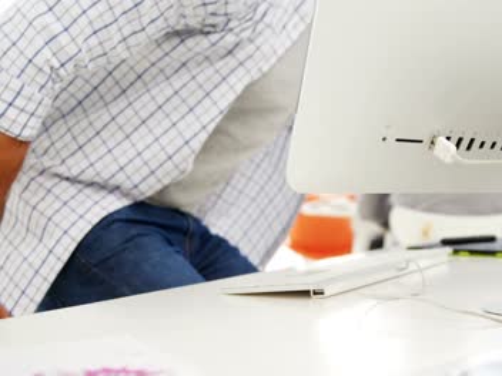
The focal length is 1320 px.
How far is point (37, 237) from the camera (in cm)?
190.7
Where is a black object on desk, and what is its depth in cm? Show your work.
Location: (455, 242)
Edges: (408, 248), (495, 237)
Apparent size = sqrt((495 - 408)^2 + (248 - 237)^2) = 88 px
True size ≈ 13.0 cm
Depth = focal length * true size / apparent size = 1320 * 13.0 / 88 = 195.0 cm
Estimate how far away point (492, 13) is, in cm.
141.7
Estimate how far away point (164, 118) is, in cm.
193.4
